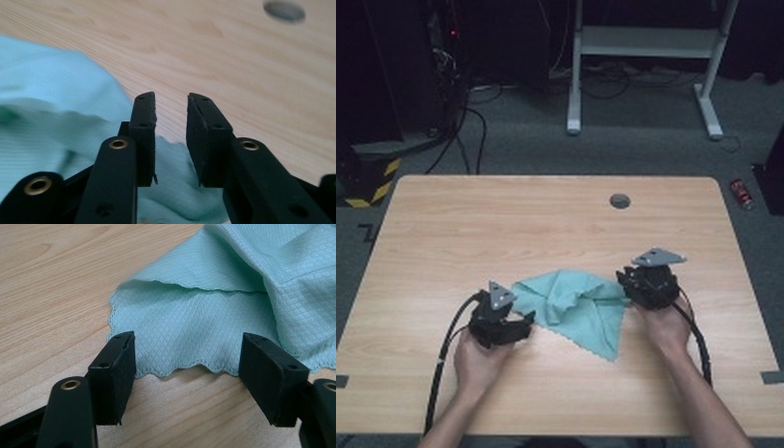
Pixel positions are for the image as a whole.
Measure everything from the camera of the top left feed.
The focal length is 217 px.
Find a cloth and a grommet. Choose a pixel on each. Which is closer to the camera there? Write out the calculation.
Cloth: at (18, 123), depth ≈ 16.0 cm
Grommet: at (285, 10), depth ≈ 26.2 cm
Compare the depths: 16.0 < 26.2
Answer: cloth
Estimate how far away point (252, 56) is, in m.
0.211
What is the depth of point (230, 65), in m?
0.203
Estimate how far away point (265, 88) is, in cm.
18.8
